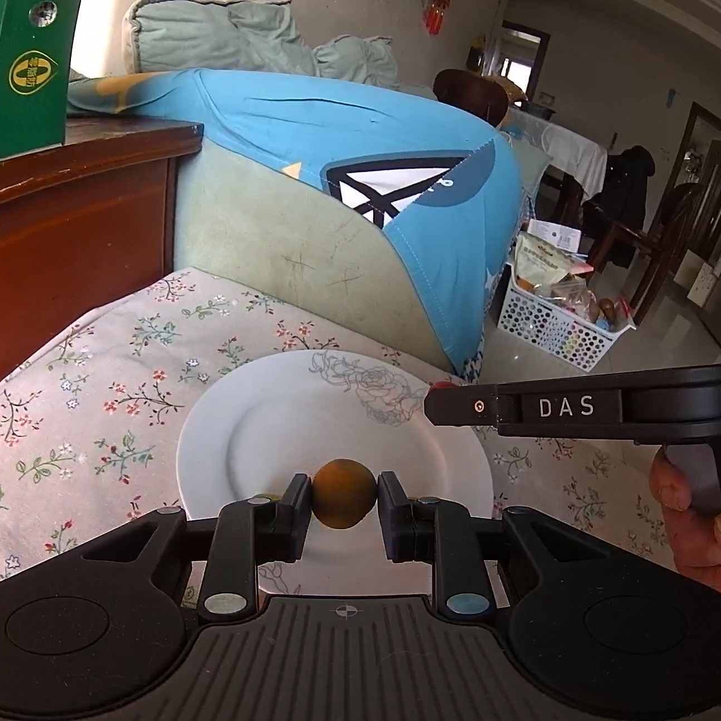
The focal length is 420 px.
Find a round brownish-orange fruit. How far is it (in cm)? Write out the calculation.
Location: (345, 492)
Edge pixels: (344, 458), (344, 529)
Size in the image = 529 - 458 = 71 px
Real size: about 2.5 cm
Depth = focal length * real size / size in the image = 420 * 2.5 / 71 = 14.8 cm
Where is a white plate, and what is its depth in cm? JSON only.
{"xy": [259, 438], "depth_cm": 26.5}
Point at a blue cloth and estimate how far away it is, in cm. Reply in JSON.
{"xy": [348, 145], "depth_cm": 29.0}
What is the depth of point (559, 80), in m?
3.037
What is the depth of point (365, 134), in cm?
28.1
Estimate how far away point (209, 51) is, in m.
0.456
